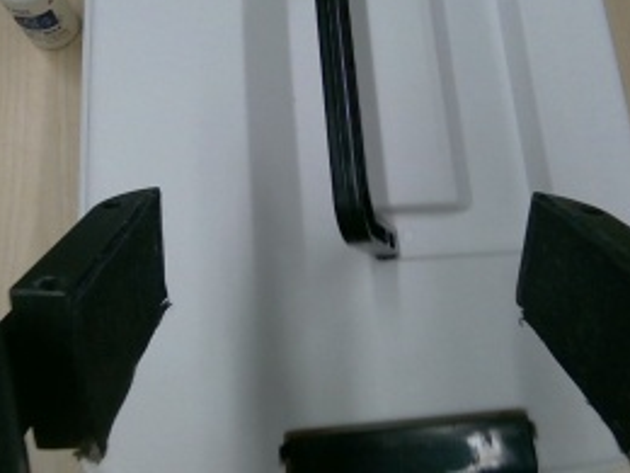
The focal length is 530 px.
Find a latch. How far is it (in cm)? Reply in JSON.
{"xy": [405, 445], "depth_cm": 14.2}
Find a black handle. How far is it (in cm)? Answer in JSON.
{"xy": [342, 73], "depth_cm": 12.7}
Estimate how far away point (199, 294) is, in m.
0.146
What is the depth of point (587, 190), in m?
0.167
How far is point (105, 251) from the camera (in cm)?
7.6
